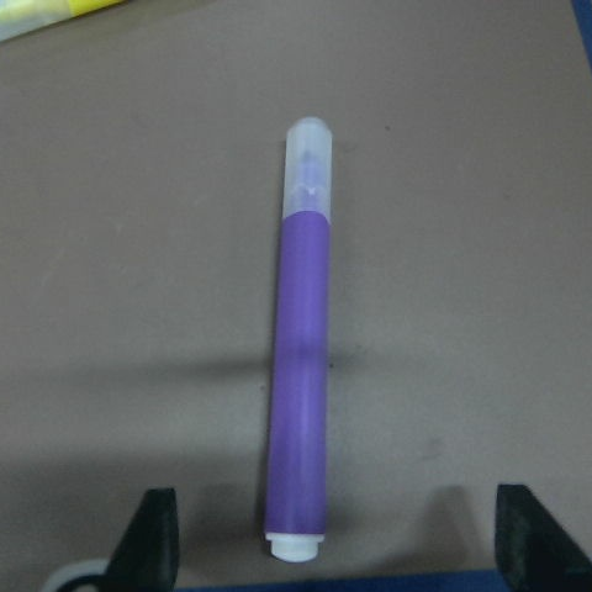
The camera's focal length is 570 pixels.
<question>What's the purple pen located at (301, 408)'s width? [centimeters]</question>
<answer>1.6 cm</answer>
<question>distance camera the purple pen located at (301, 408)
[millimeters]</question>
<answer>163 mm</answer>
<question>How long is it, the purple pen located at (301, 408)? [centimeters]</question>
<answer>14.2 cm</answer>
